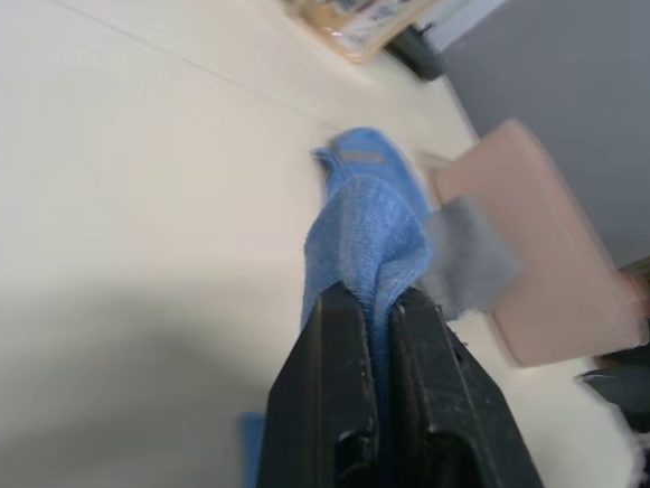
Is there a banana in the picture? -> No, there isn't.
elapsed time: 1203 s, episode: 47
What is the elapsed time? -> 1203 s
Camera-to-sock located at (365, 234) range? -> approximately 8.6 cm
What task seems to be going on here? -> A gripper is picking up or moving a piece of blue fabric above a pale surface.
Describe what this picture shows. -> A black gripper holds a bunched blue cloth over a pale surface, with a grey cloth and a pinkish object to the right and a blurry container near the top.
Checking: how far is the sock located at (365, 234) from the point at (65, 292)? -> approximately 11.2 cm
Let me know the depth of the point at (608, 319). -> approximately 35.6 cm
